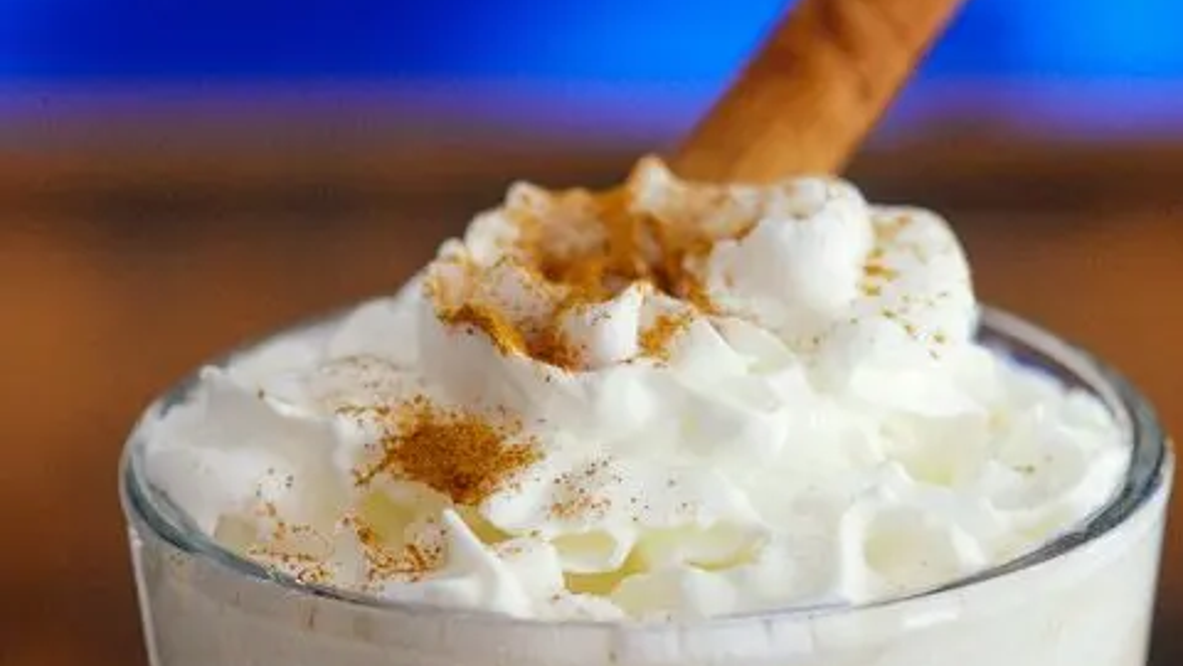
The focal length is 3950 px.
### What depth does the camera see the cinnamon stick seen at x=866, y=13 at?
320 mm.

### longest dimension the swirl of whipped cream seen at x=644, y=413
66 mm.

